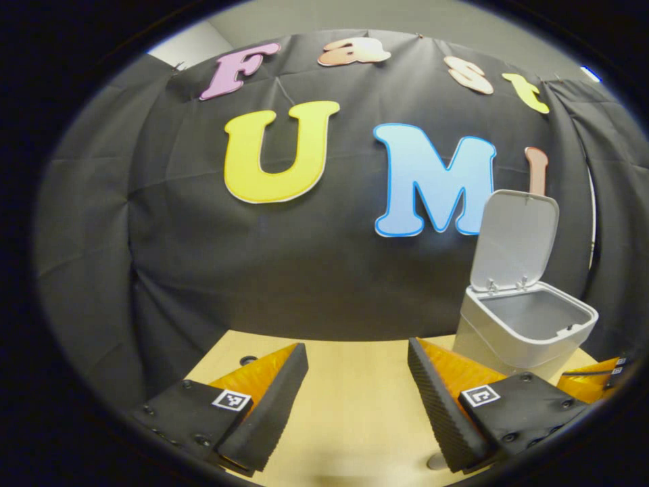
[request] Which of the two, the point at (215,329) or the point at (322,189), is further from the camera?
[reply] point at (215,329)
[request] What's the distance to the point at (238,218) from the camera position, in m?
[reply] 0.564
[request] Give me the depth of the point at (266,257). Report lengths in m.
[reply] 0.570
[request] What's the z-distance of the point at (220,214) from the camera, in m?
[reply] 0.570
[request] How far is the point at (213,249) from me, looking through this camera, in m?
[reply] 0.588
[request] How far away does the point at (472,116) sit from the point where this was shot, in m?
[reply] 0.425
